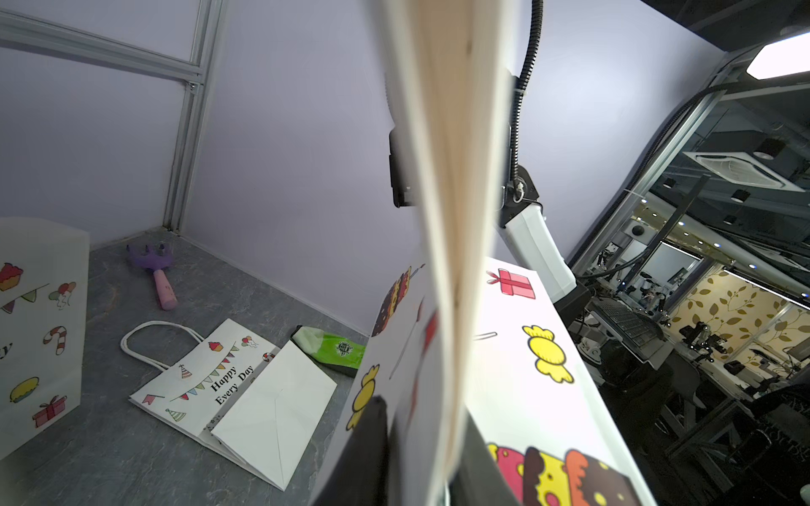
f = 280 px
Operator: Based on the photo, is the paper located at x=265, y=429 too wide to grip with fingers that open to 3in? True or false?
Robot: True.
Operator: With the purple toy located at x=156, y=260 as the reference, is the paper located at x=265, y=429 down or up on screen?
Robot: Down.
